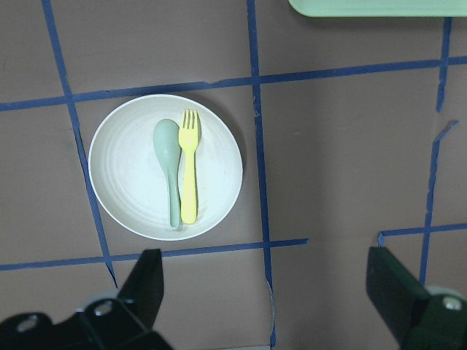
In the left-right direction, how far is the speckled off-white round plate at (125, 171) from the fingers?
(A) left: 17.2 cm
(B) right: 17.2 cm
(A) left: 17.2 cm
The matte grey-green spoon, relative to the gripper: left side or right side?
(A) right
(B) left
(B) left
Is 14 cm more than the distance from the fingertips to the yellow fork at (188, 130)?
(A) No
(B) Yes
(A) No
gripper pushed 70 cm where it points... still short of the matte grey-green spoon?
(A) No
(B) Yes
(A) No
Along the approach vector, what's the offset from the TCP to the speckled off-white round plate?
(A) 17.1 cm
(B) 53.4 cm
(C) 9.7 cm
(D) 30.2 cm
(D) 30.2 cm
